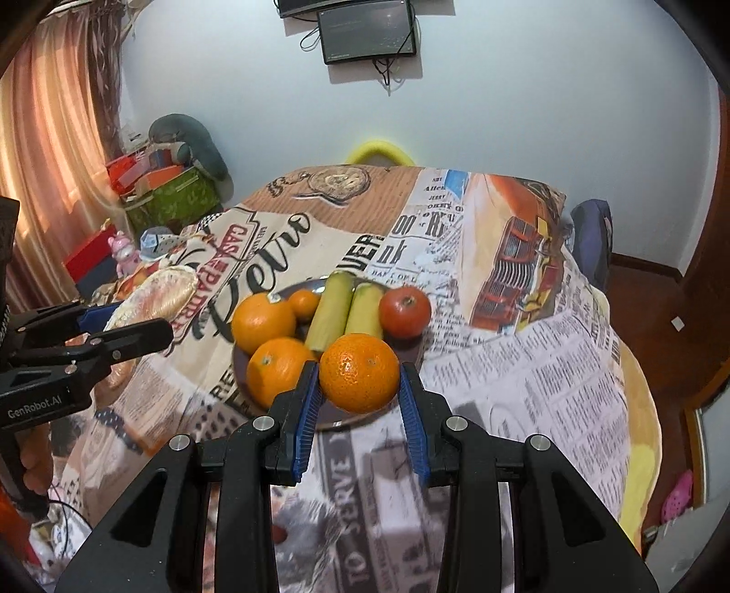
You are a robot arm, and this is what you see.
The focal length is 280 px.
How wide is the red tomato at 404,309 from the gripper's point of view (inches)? 1.9
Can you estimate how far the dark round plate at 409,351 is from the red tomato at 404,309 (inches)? 1.6
